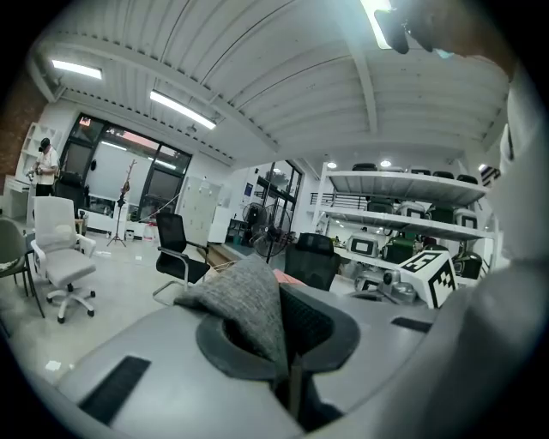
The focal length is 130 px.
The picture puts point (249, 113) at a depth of 1.93 m.
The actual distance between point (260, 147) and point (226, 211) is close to 2.04 m.
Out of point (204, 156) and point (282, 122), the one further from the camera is point (204, 156).
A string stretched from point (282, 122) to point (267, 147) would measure 0.77 m.
